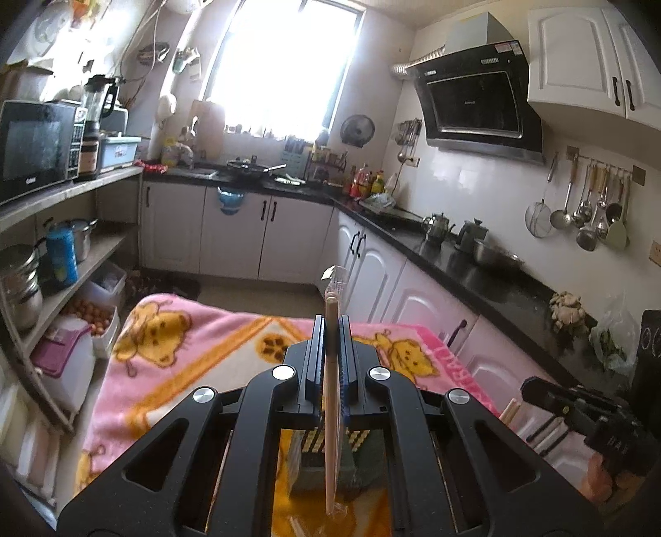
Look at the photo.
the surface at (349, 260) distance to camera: 5 feet
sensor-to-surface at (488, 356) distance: 2 feet
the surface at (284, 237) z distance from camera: 5 feet
